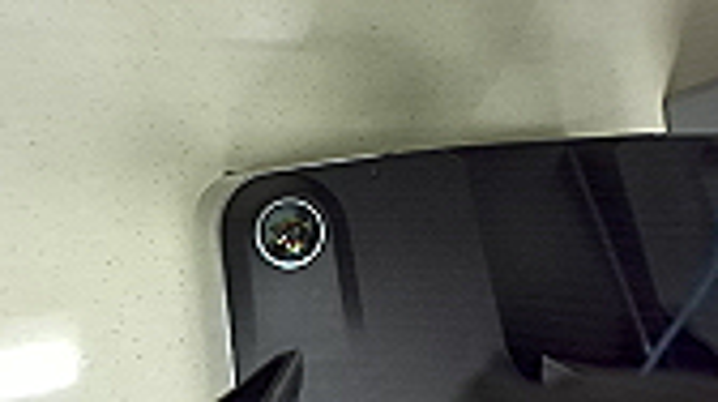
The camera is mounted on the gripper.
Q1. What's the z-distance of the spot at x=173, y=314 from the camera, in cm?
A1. 53.3 centimetres

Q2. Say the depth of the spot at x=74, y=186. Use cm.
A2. 51.6 centimetres

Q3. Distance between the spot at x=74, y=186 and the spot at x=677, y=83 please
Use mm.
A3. 1206 millimetres

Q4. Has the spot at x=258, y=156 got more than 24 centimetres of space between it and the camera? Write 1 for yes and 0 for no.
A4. 1

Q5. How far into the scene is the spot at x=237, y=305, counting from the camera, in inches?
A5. 11.3 inches

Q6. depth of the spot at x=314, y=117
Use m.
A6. 0.623 metres

